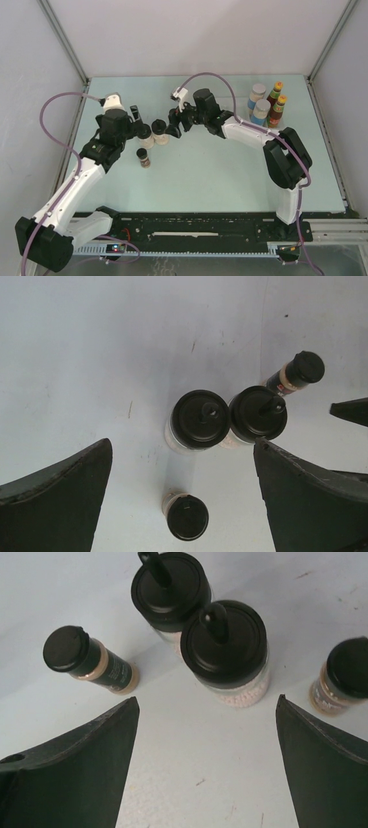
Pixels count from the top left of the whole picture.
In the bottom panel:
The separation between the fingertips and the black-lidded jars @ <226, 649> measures 5 centimetres.
